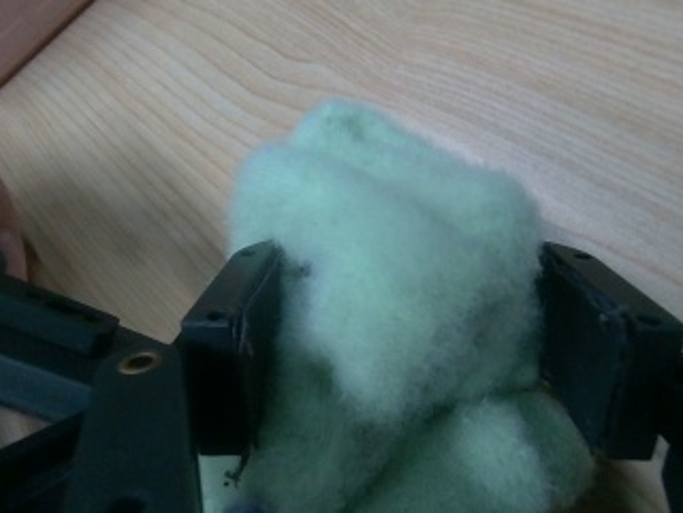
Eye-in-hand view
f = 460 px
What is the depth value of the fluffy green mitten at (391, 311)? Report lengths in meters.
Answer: Roughly 0.07 meters.
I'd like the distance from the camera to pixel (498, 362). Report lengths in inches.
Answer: Roughly 3 inches.
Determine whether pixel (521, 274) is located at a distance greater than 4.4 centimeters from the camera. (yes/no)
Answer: Yes.
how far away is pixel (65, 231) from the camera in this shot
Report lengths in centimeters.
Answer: Roughly 18 centimeters.
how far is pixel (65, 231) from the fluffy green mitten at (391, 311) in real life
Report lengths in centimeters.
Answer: Roughly 15 centimeters.
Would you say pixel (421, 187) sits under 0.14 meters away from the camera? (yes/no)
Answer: Yes.
